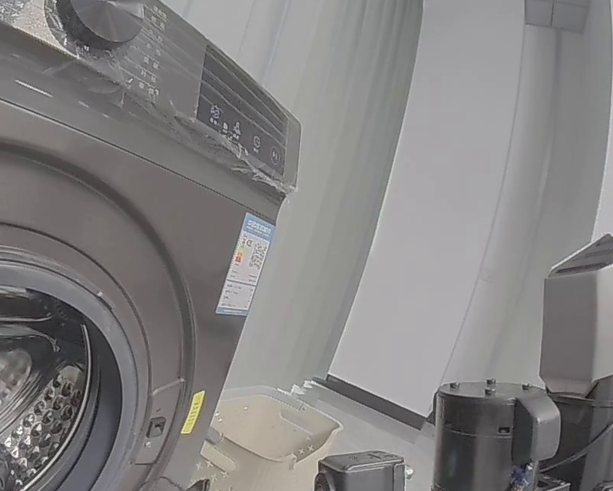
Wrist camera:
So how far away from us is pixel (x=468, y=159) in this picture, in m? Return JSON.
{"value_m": 2.61}

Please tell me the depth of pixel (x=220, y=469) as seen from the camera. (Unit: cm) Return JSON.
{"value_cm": 66}

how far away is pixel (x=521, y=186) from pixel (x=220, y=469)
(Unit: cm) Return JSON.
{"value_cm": 251}

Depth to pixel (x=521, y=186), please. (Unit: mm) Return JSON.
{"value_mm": 2504}

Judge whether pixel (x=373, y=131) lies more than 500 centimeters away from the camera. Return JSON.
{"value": false}

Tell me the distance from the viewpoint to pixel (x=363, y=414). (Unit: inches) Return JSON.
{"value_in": 90}

